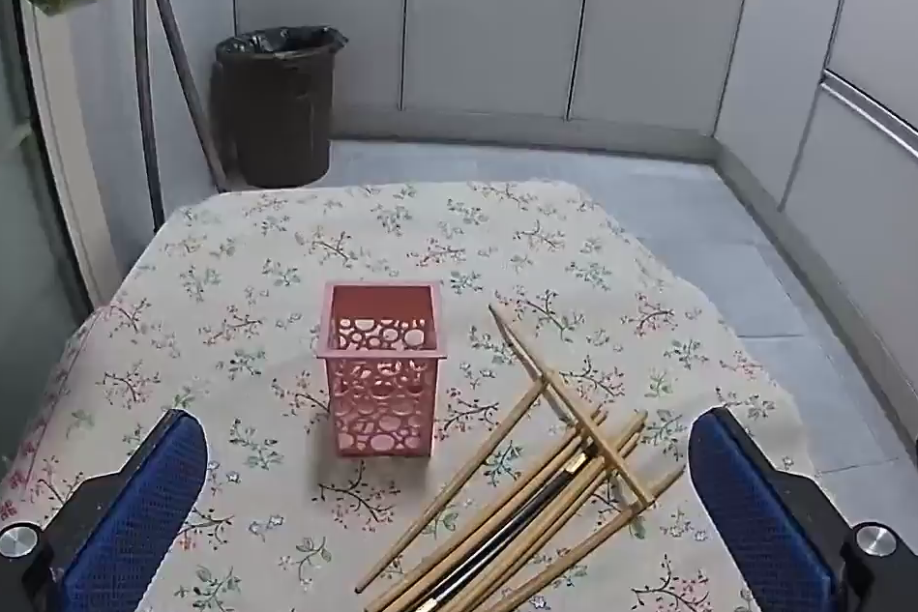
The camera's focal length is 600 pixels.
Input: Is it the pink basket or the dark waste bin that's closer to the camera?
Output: The pink basket.
